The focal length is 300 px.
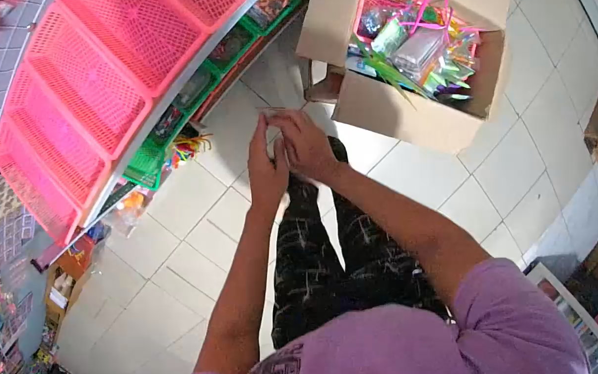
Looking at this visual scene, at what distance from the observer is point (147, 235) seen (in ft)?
4.573

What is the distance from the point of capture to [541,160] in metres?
1.309

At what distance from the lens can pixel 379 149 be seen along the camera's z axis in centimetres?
123.7

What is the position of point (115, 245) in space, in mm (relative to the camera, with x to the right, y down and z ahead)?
(-971, 329, 1387)

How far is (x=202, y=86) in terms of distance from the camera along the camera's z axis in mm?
699

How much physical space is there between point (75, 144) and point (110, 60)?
0.695 feet

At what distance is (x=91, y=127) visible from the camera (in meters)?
0.436

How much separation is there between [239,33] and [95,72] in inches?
14.24

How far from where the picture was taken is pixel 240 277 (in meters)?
0.438

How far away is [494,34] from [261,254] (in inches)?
27.03

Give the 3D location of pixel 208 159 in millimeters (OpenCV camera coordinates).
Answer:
(-409, -122, 1325)

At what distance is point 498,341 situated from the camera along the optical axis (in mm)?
170

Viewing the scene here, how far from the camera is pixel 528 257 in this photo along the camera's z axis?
1593 millimetres

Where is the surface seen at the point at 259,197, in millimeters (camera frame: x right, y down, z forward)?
(-64, 16, 488)

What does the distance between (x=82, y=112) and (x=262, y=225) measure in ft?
1.242

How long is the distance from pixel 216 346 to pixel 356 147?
1026mm

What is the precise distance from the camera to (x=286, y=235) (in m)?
0.784
